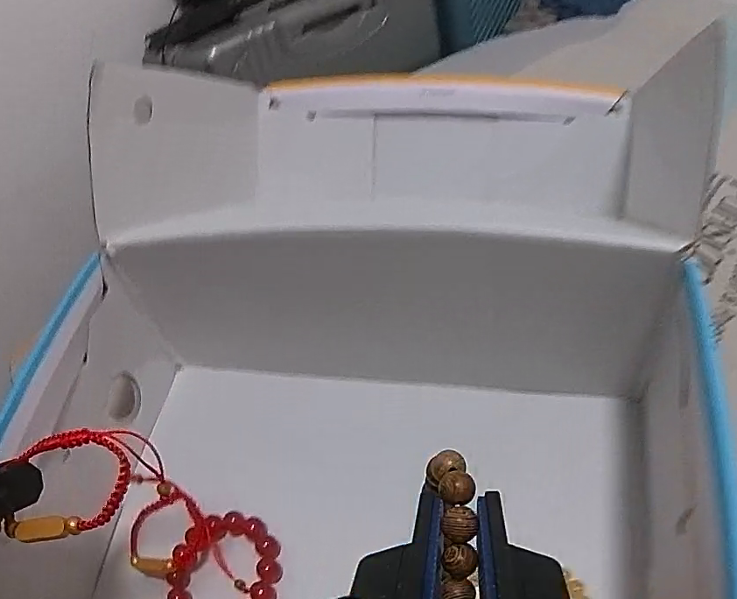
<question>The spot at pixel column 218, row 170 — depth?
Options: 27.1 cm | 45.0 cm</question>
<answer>45.0 cm</answer>
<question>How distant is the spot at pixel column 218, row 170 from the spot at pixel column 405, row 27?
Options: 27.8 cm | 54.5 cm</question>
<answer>54.5 cm</answer>
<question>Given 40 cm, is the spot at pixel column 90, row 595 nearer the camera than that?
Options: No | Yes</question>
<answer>Yes</answer>
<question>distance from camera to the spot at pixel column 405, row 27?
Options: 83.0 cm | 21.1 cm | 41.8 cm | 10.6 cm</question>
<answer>83.0 cm</answer>
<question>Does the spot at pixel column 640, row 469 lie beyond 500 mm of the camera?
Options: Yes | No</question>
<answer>No</answer>
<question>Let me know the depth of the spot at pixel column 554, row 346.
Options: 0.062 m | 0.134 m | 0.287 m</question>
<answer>0.287 m</answer>
